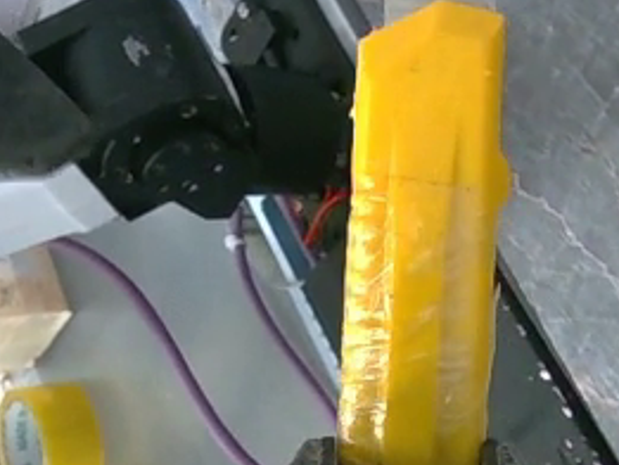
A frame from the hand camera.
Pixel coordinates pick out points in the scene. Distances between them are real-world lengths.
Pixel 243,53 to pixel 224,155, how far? ~14.7 centimetres
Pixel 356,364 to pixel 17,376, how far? ~74.6 centimetres
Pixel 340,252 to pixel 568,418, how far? ~15.7 centimetres
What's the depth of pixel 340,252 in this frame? ~48.8 centimetres
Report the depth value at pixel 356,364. ~14.1 centimetres
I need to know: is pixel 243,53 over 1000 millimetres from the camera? no
